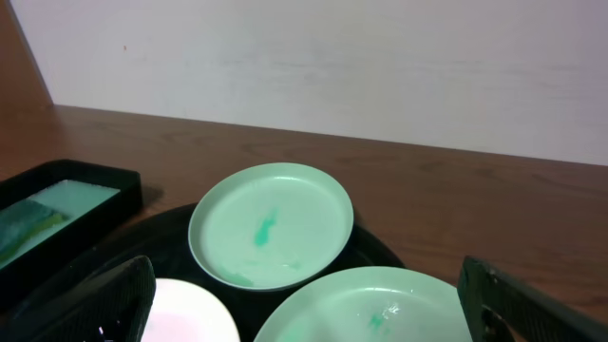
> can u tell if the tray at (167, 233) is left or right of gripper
left
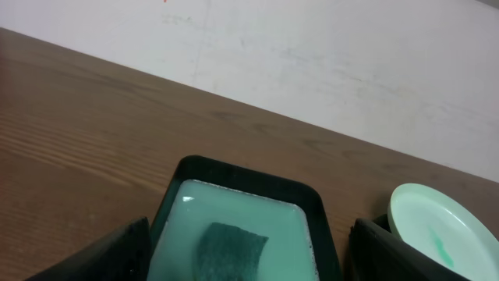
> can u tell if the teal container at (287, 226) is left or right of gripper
right
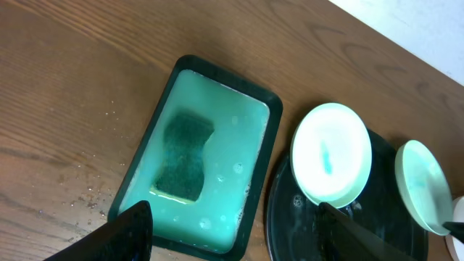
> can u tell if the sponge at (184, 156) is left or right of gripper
left
